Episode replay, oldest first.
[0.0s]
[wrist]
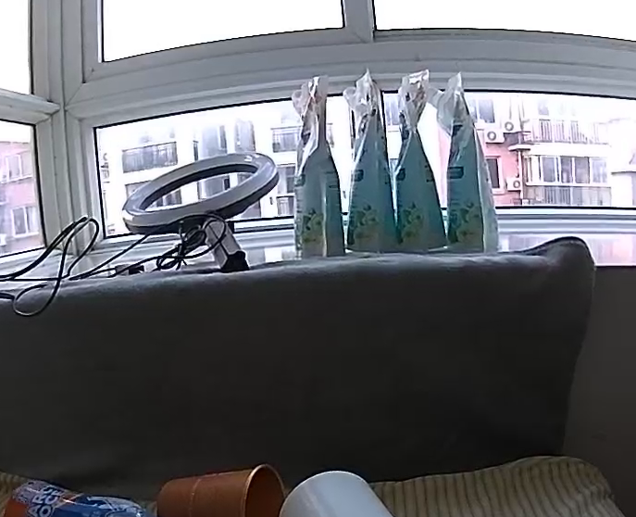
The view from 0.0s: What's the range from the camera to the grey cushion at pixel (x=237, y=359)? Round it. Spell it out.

Twenty-one inches.

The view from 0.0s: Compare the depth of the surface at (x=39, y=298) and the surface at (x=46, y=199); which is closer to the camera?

The surface at (x=39, y=298).

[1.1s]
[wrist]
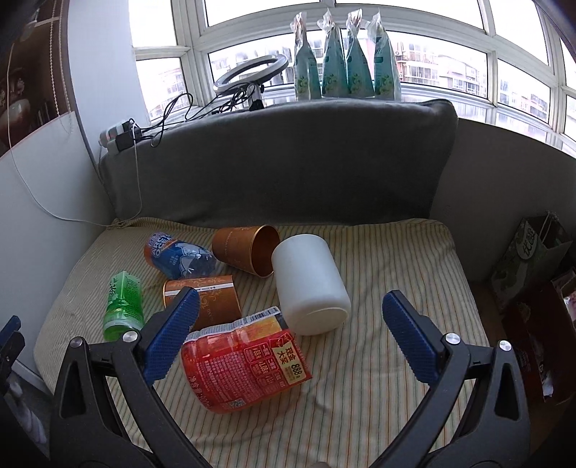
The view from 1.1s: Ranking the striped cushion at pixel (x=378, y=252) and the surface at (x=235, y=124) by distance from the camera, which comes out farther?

The surface at (x=235, y=124).

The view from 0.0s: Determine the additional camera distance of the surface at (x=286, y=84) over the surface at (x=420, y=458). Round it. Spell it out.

Twenty-nine inches.

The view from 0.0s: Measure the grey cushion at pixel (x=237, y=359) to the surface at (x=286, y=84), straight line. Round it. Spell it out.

Thirty-five inches.

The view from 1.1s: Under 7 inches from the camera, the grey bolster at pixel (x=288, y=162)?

No.

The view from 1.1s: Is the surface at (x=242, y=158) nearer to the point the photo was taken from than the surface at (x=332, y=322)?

No.

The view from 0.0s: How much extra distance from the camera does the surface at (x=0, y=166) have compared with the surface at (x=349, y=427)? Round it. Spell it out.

Twenty-two inches.

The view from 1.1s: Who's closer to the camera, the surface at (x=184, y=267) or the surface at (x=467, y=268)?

The surface at (x=184, y=267).

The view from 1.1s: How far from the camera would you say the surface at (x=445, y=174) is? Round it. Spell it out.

Twelve inches.

